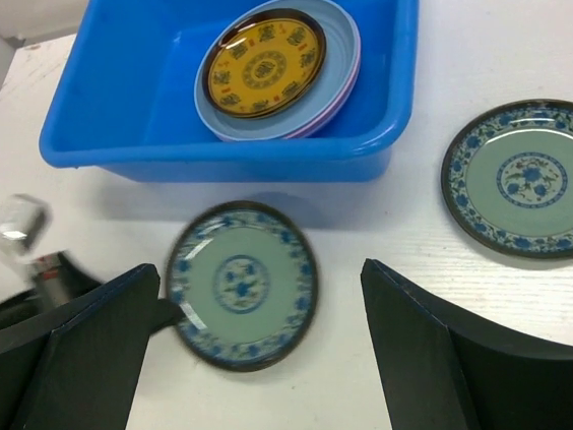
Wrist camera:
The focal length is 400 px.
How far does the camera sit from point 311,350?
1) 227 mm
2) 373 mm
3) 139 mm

2) 373 mm

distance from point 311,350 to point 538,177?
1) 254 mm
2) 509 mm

1) 254 mm

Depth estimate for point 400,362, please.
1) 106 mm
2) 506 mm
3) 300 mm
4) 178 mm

1) 106 mm

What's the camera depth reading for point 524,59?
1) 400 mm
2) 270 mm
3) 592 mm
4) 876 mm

1) 400 mm

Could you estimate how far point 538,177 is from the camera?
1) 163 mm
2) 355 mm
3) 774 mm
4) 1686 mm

2) 355 mm

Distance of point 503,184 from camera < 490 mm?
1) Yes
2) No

1) Yes

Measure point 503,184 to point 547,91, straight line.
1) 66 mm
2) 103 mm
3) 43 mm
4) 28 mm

2) 103 mm

